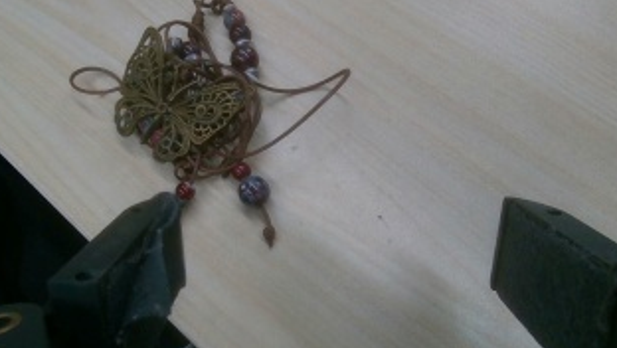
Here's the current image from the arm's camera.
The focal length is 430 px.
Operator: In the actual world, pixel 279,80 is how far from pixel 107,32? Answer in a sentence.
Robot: My estimate is 0.071 m.
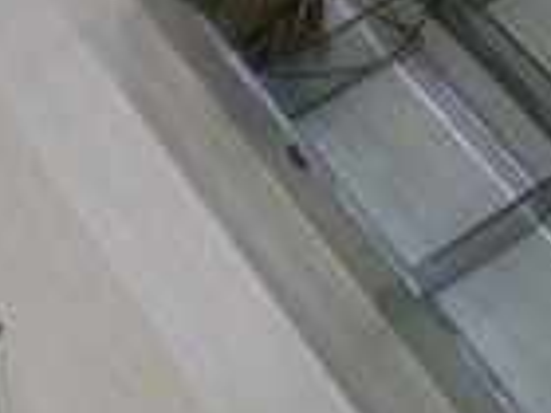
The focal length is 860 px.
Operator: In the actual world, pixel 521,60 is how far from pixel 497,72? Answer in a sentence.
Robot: My estimate is 0.006 m.
